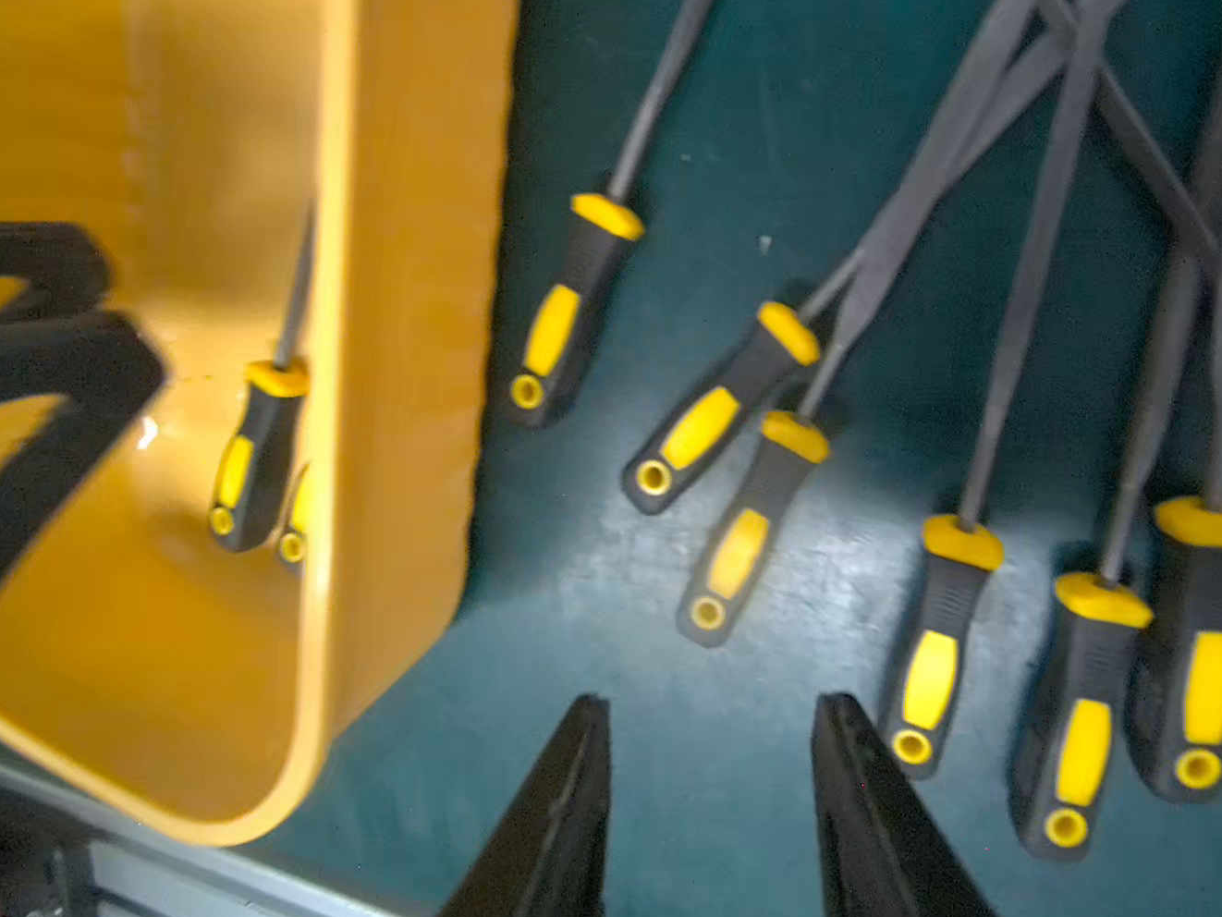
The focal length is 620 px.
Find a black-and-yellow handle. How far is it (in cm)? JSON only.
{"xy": [781, 345], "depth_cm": 15.0}
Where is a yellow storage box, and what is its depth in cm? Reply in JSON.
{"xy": [140, 41], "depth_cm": 20.5}
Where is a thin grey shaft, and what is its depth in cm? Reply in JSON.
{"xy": [1089, 41], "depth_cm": 13.2}
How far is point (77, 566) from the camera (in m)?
0.203
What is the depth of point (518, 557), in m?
0.189
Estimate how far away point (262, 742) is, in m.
0.164
